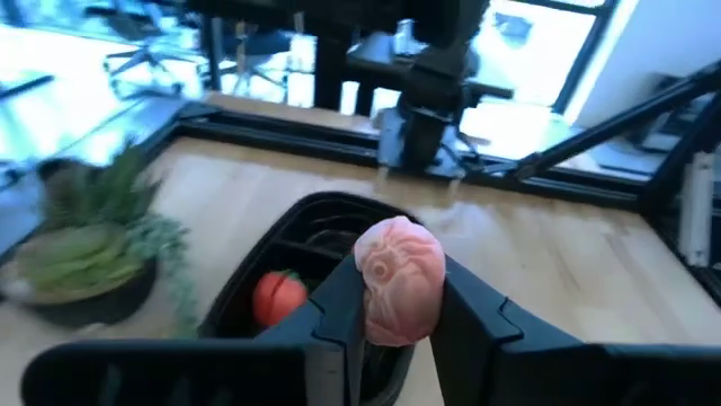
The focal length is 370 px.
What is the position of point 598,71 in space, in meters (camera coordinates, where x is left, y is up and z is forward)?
(-1.797, 1.032, 2.761)

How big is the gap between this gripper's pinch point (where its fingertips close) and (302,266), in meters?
0.25

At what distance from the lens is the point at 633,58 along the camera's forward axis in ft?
8.77

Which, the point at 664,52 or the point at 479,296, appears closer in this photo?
the point at 479,296

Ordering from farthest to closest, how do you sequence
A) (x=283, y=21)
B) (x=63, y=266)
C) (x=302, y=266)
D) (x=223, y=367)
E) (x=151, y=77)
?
(x=151, y=77), (x=283, y=21), (x=302, y=266), (x=63, y=266), (x=223, y=367)

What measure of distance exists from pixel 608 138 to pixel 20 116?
2.62 meters

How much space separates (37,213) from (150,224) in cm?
8.2

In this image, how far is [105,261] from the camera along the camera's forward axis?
258 millimetres

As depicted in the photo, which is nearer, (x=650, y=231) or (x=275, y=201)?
(x=275, y=201)

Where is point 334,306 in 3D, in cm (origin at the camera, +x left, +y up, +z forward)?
(0.6, -1.9, 7.0)

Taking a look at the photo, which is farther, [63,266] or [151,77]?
[151,77]

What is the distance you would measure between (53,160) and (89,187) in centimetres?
17.5

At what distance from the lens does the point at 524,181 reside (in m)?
0.54

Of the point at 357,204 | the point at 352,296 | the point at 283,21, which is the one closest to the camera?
the point at 352,296

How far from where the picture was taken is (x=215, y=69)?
199.5 cm

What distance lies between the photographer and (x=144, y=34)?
2319 millimetres

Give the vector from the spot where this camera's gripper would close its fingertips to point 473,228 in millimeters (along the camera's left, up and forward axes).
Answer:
(-130, -9, 356)

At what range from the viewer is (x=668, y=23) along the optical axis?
2.52 meters

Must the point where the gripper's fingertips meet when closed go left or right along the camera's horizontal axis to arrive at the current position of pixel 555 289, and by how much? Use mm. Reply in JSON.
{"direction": "right", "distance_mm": 202}

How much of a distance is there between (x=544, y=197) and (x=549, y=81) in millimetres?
3008

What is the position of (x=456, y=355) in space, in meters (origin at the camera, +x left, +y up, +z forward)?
(-0.019, -0.030, 0.073)

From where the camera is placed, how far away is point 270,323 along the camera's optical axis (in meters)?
0.30

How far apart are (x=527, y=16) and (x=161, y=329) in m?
3.32

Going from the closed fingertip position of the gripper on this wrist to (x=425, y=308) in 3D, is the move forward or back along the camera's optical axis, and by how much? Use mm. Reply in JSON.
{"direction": "back", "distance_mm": 25}

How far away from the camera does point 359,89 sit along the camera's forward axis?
78.2 centimetres

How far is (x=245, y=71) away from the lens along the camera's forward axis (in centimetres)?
224.1

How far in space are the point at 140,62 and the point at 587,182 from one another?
9.498 feet
